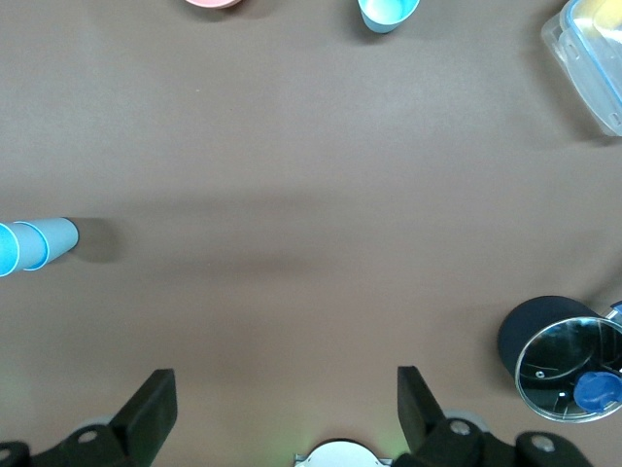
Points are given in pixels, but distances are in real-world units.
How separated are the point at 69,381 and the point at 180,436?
0.776ft

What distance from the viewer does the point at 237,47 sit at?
546 mm

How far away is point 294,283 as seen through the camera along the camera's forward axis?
630mm

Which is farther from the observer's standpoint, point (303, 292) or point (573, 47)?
point (303, 292)

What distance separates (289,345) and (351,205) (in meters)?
0.270

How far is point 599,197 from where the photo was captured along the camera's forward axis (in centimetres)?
56.0

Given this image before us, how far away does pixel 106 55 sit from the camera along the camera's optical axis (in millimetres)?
562

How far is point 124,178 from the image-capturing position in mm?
607

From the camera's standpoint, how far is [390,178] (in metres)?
0.576

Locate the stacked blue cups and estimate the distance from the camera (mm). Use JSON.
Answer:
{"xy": [34, 245], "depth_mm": 530}

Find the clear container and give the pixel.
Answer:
[591,60]

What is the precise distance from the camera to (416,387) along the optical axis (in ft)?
0.422

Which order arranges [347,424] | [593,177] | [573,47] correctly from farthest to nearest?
1. [347,424]
2. [593,177]
3. [573,47]

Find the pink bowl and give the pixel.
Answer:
[213,3]

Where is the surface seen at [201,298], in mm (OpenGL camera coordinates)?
(-193, -109, -649)

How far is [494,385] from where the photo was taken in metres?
0.650

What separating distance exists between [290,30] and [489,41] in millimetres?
281

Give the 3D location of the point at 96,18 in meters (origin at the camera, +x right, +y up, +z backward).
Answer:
(-0.320, 0.319, -0.551)

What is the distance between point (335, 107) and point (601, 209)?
0.430 meters

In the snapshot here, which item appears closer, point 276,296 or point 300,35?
point 300,35
